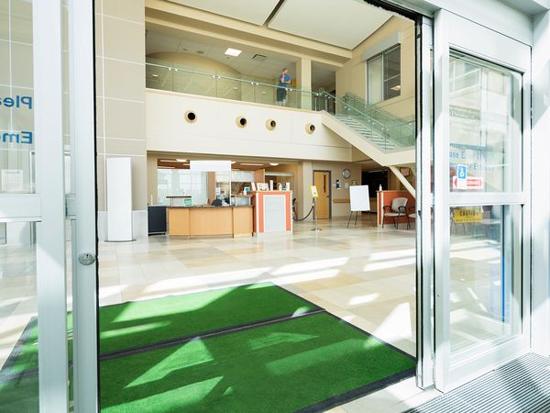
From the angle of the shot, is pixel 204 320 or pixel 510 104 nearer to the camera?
pixel 510 104

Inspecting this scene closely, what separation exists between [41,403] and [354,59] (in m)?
16.4

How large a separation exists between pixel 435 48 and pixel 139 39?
9738mm

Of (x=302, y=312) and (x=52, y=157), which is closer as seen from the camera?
(x=52, y=157)

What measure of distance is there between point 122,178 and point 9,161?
8338 mm

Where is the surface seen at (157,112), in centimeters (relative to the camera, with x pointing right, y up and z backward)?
(-389, 311, -1095)

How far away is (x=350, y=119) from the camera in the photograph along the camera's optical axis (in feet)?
44.2

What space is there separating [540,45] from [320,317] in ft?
9.20

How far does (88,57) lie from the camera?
46.6 inches

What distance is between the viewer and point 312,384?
6.80ft

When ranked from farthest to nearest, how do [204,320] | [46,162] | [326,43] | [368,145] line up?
[326,43]
[368,145]
[204,320]
[46,162]

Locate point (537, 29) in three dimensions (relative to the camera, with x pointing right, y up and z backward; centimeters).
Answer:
(192, 129, -242)

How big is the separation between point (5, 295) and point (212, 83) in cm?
1095

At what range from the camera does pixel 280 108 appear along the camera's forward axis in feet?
43.6

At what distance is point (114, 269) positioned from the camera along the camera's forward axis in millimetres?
5438

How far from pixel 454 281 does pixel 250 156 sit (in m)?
11.2

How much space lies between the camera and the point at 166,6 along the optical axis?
11211 millimetres

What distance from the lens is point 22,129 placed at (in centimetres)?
113

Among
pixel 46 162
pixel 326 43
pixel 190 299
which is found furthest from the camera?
pixel 326 43

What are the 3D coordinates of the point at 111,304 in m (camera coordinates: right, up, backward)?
(-1.80, -1.08, -3.65)

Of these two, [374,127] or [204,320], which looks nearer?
[204,320]

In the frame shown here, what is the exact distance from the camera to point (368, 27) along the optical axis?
43.7ft

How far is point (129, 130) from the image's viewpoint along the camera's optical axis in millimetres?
9484
